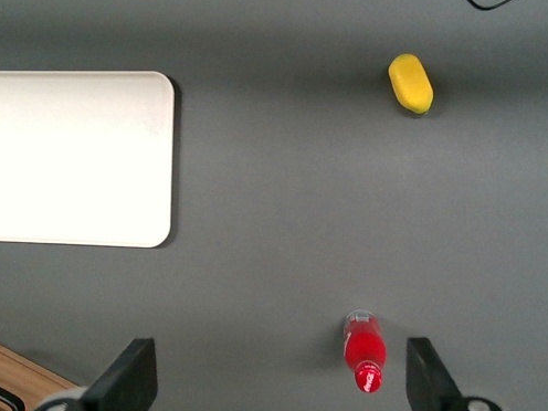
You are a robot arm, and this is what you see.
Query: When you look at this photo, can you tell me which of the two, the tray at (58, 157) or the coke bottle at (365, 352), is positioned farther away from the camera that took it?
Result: The tray
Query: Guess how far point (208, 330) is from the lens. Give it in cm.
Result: 66.1 centimetres
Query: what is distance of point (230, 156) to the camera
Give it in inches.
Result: 25.6 inches
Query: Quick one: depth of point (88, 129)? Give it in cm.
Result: 67.9 centimetres
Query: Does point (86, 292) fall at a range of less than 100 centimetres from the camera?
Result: Yep
